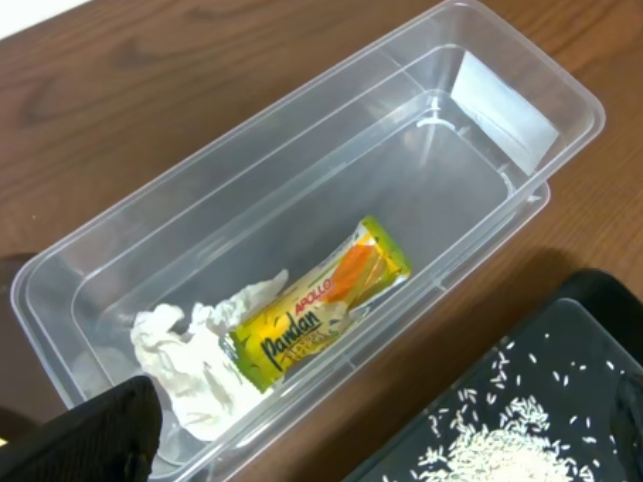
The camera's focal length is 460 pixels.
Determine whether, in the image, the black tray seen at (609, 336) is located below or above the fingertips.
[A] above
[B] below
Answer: A
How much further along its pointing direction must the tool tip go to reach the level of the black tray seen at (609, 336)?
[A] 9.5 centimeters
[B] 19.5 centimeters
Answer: B
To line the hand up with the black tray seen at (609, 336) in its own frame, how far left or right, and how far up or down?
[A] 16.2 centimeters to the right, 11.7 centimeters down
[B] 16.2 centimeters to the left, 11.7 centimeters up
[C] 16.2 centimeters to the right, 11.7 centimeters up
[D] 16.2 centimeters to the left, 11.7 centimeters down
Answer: A
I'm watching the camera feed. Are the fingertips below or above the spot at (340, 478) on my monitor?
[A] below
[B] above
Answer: B
